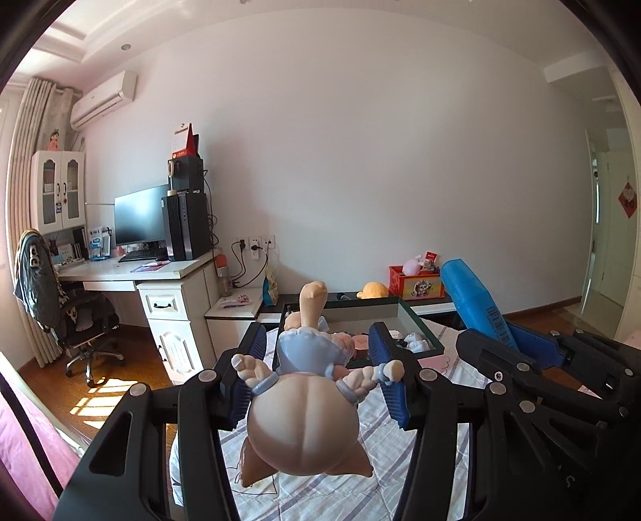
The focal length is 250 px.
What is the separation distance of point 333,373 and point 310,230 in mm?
1454

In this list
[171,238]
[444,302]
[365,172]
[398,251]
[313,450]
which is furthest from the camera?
[398,251]

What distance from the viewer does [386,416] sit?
0.291 meters

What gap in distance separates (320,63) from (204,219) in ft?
4.269

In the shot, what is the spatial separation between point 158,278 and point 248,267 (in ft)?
2.053

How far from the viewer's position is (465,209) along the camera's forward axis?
1479 mm

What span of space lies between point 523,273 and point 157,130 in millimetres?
3173

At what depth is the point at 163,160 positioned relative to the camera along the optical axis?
55.48 inches

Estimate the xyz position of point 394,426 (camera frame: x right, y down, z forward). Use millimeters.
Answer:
(109, 221, 271)

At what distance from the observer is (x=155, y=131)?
1.356 metres

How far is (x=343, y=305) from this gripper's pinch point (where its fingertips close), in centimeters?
44.7

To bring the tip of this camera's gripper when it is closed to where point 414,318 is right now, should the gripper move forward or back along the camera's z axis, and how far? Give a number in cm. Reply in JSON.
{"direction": "forward", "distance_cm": 34.8}

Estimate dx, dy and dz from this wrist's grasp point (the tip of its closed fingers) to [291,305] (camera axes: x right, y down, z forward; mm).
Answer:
(-54, 62, 432)

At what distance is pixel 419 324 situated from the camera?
0.449 meters

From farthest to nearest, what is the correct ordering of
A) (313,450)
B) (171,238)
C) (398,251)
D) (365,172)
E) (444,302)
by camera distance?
(398,251) → (365,172) → (444,302) → (171,238) → (313,450)

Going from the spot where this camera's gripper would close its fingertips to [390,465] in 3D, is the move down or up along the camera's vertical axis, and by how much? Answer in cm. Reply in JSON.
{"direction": "down", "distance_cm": 20.2}

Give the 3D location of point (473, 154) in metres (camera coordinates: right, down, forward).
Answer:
(1.149, -0.793, 1.388)

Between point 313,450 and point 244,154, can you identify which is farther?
point 244,154

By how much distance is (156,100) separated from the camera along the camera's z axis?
1.293m

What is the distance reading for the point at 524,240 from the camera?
1.513 m

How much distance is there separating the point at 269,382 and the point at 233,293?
1535 mm

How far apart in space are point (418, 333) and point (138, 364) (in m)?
1.834

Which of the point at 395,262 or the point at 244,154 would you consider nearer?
the point at 244,154

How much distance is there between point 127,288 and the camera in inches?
40.92

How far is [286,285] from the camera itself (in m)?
1.606

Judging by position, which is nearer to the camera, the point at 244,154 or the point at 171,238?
the point at 171,238

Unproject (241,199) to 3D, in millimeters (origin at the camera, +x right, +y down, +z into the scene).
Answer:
(-464, -409, 1479)
